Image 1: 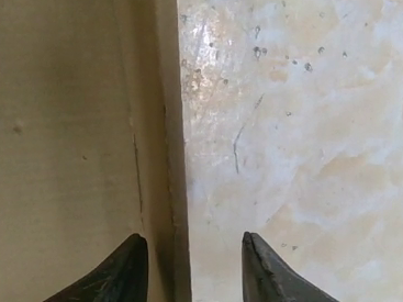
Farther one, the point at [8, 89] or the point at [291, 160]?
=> The point at [291, 160].
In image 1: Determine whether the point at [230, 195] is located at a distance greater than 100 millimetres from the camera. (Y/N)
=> Y.
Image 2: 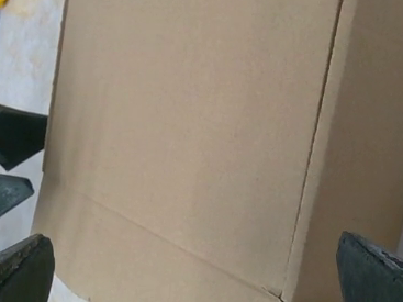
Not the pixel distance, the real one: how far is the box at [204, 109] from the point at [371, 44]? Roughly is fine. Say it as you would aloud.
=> Seventy-four millimetres.
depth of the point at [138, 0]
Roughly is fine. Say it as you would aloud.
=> Two hundred sixty-three millimetres.
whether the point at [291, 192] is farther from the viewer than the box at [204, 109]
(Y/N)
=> N.
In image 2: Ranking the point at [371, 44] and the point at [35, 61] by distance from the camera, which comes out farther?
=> The point at [35, 61].
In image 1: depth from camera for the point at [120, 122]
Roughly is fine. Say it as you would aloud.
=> One hundred sixty-nine millimetres.
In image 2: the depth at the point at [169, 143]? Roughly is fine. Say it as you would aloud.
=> Two hundred twenty-three millimetres.
